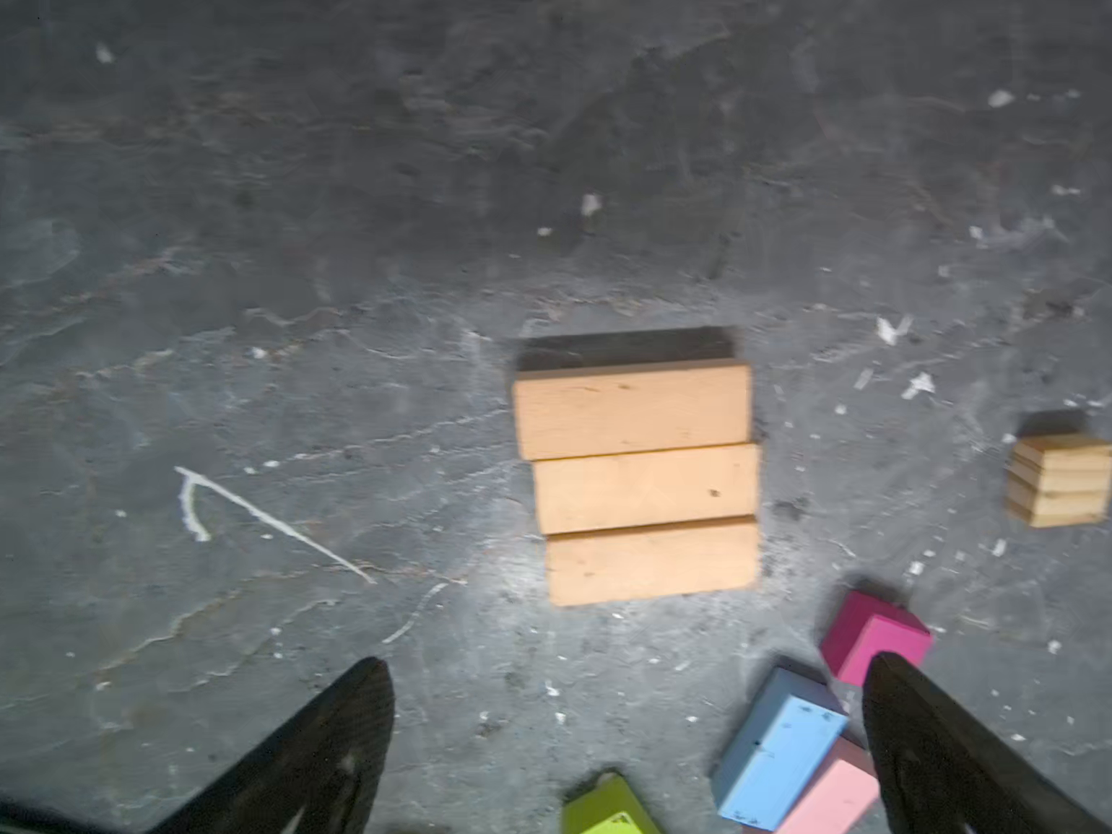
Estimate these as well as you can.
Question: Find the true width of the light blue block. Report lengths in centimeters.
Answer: 3.3 centimetres.

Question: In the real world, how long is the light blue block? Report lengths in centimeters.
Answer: 6.4 centimetres.

